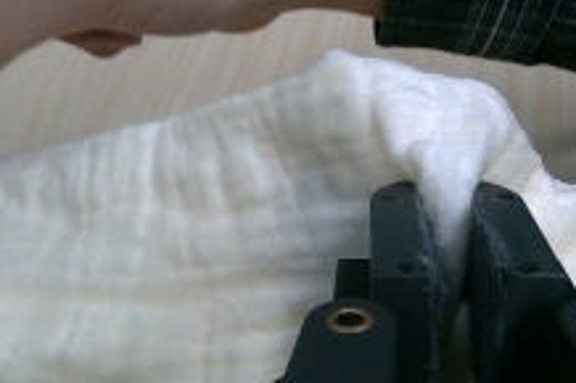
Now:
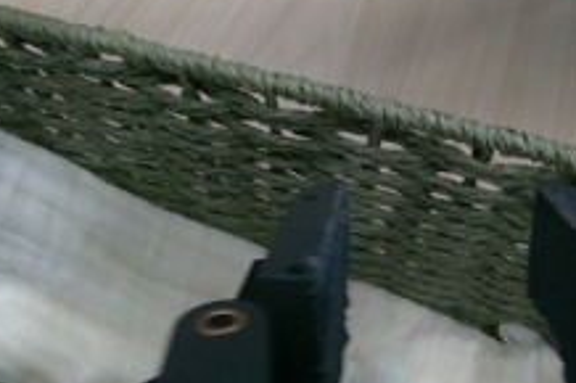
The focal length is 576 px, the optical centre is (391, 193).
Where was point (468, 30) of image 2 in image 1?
out of view
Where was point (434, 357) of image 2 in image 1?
out of view
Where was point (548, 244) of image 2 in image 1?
on the gripper
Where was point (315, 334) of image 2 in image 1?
on the gripper
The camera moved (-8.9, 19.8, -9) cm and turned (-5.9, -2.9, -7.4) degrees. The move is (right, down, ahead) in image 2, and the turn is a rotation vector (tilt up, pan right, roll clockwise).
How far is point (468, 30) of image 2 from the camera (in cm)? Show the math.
In image 1: out of view, so can't triangulate
Depth ≈ 33.1 cm
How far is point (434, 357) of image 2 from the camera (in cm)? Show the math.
In image 1: out of view, so can't triangulate
Depth ≈ 22.7 cm
